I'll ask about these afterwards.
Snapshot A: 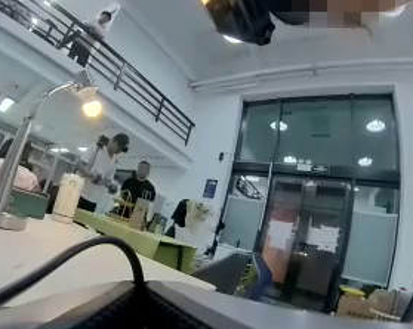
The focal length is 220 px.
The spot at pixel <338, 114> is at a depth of 4.8 m.
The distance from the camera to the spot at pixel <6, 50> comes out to 1.9 m.
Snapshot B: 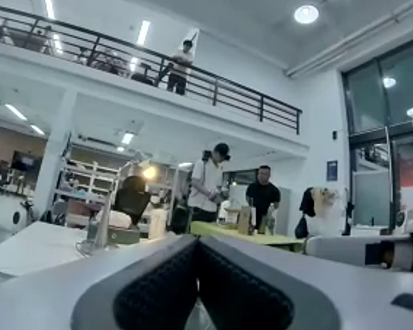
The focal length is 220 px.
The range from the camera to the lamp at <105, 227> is 0.8 m.
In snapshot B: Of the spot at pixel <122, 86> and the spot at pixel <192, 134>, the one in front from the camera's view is the spot at pixel <122, 86>.
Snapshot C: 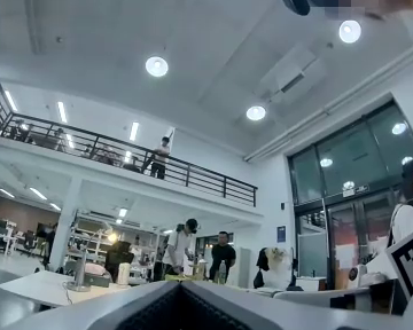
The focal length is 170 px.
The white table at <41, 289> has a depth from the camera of 0.5 m.
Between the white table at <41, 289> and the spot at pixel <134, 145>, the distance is 4.1 m.
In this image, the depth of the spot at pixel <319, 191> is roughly 4.3 m.
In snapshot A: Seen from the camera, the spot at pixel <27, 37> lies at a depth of 2.1 m.
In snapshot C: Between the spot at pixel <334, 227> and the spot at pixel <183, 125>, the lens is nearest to the spot at pixel <334, 227>.
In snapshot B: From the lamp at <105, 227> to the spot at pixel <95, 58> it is 3.6 m.
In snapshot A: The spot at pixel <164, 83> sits 5.1 m from the camera.
